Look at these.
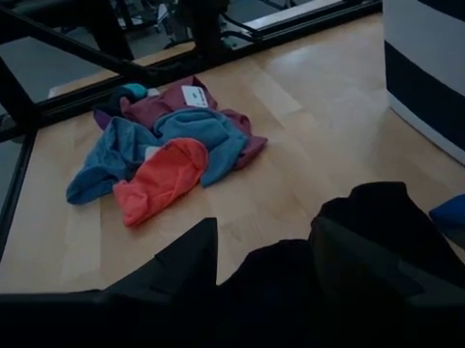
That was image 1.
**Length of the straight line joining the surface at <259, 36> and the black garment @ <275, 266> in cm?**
Measured point to point, the surface at <259, 36> and the black garment @ <275, 266> are 51.8cm apart.

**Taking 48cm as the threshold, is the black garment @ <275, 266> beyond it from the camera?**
no

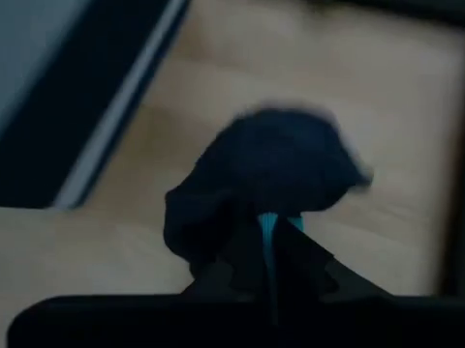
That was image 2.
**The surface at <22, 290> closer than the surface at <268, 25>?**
yes

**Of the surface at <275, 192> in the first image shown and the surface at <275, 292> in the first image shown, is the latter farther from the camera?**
no

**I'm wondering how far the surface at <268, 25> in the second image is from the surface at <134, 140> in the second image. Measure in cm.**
Straight-line distance, the surface at <134, 140> in the second image to the surface at <268, 25> in the second image: 13.3cm.

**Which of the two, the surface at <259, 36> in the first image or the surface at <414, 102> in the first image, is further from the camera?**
Seen from the camera, of the surface at <259, 36> in the first image and the surface at <414, 102> in the first image the further one is the surface at <259, 36> in the first image.

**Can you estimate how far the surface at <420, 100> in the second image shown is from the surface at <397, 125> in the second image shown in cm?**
distance from the surface at <397, 125> in the second image shown to the surface at <420, 100> in the second image shown is roughly 2.7cm

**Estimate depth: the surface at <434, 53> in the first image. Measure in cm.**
The estimated depth of the surface at <434, 53> in the first image from the camera is 27.9cm.

